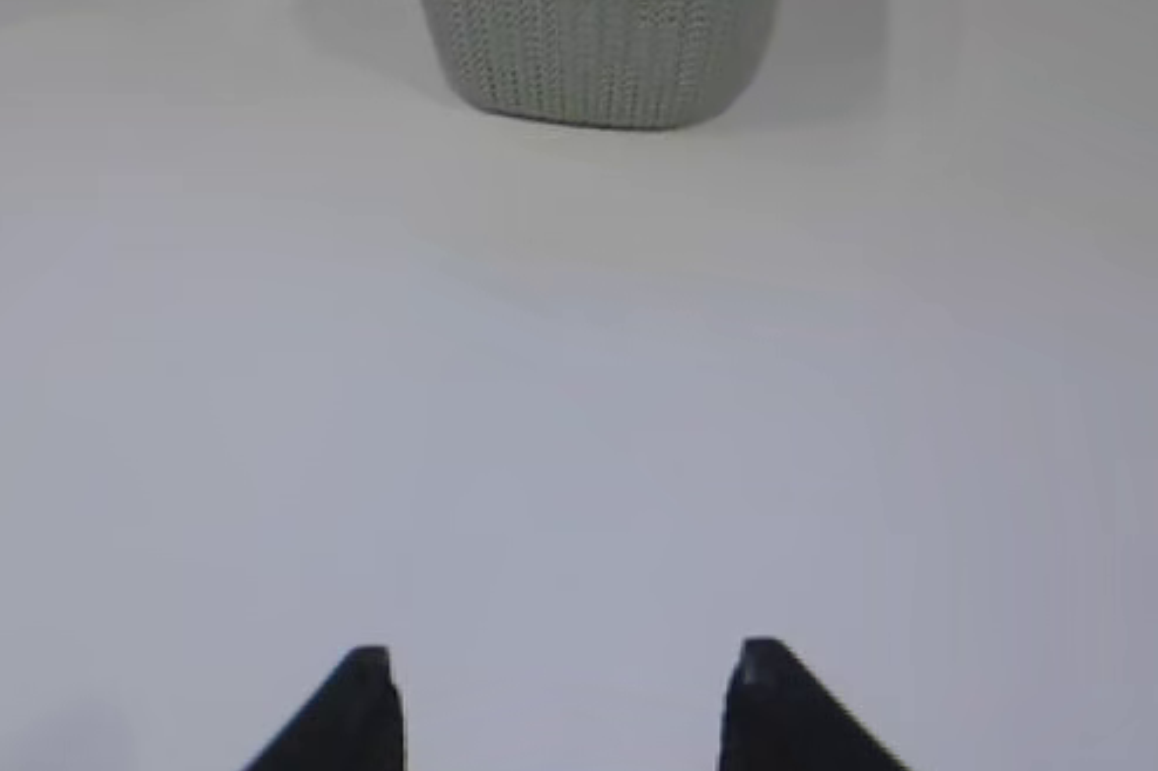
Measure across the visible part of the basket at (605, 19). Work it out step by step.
True span ~ 14.1 cm
Opposite edges: (430, 22), (770, 22)
Apparent span = 770 - 430 = 340 px
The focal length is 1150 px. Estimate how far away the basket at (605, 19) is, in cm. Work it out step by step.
Depth = focal length * true span / apparent span = 1150 * 14.1 / 340 = 47.7 cm
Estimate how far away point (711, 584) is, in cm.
37.3
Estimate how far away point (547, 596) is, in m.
0.37
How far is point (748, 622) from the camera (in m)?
0.37
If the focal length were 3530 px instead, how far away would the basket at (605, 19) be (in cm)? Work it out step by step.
Depth = focal length * true span / apparent span = 3530 * 14.1 / 340 = 146.4 cm
